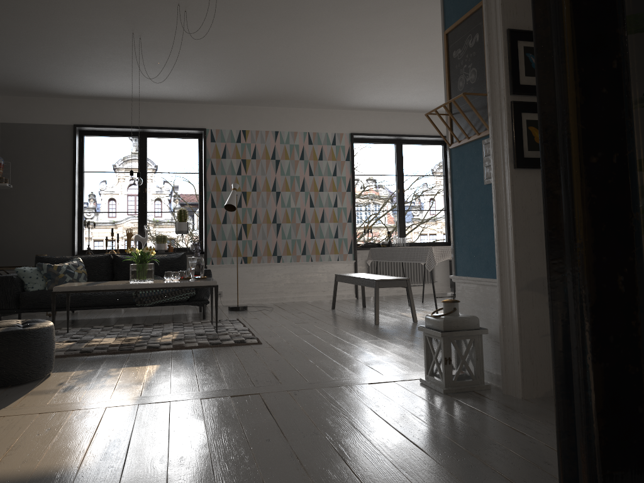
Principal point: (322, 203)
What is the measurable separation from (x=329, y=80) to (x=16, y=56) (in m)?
3.68

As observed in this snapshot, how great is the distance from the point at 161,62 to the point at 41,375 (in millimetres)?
4040

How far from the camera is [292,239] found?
8.53 metres

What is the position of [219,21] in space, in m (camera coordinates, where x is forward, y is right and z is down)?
(5.38, -0.99, -1.76)

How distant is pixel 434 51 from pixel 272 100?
2.79 m

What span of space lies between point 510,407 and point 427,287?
6.73m

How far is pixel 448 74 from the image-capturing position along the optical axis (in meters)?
3.59

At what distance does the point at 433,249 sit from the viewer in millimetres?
5837

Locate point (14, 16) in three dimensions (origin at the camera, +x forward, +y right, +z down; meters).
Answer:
(5.14, -2.84, -1.73)

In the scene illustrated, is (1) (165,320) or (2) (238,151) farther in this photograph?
(2) (238,151)

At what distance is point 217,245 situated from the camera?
27.0ft

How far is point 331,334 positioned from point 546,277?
2.62m

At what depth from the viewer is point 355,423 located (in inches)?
98.3

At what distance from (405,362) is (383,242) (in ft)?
17.0

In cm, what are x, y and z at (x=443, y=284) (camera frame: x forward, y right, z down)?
(941, 206, 137)

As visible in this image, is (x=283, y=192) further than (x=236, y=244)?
Yes

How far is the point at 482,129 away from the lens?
321 cm

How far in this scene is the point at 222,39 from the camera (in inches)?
230

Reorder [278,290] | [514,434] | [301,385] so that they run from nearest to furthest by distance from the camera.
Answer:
[514,434] → [301,385] → [278,290]

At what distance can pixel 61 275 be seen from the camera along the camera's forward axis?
6316 mm

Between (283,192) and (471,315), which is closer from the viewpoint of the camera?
(471,315)

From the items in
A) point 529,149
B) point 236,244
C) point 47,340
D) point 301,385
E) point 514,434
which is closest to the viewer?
point 514,434

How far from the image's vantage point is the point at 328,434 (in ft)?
7.72
